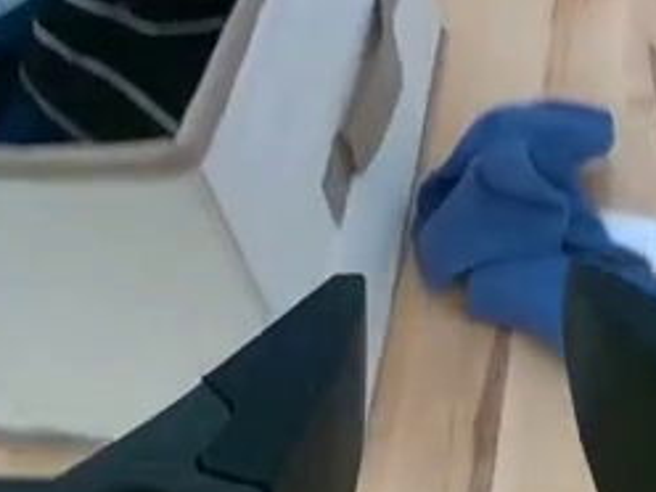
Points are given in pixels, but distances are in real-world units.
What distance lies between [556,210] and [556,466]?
114mm

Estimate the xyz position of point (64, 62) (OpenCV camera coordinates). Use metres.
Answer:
(-0.094, -0.066, 0.310)

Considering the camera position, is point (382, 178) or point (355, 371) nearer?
point (355, 371)

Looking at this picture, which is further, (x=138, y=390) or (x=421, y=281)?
(x=421, y=281)

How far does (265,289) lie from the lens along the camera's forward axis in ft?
0.87

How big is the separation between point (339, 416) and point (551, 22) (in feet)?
1.63

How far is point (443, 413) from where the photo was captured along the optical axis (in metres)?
0.39

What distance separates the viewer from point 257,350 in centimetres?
8.3

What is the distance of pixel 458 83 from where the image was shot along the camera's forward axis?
51.7 centimetres

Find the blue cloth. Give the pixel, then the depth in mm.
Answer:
(522, 220), 399 mm

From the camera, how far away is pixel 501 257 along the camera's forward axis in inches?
15.89

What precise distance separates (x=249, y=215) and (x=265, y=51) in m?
0.05

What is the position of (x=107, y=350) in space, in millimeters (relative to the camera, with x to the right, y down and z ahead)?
(-78, 36, 317)

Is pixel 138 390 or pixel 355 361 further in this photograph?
pixel 138 390

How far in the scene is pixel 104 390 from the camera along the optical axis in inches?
13.90

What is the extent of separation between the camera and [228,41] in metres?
0.24

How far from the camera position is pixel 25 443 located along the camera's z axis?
0.43m

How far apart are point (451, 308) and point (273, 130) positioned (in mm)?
189
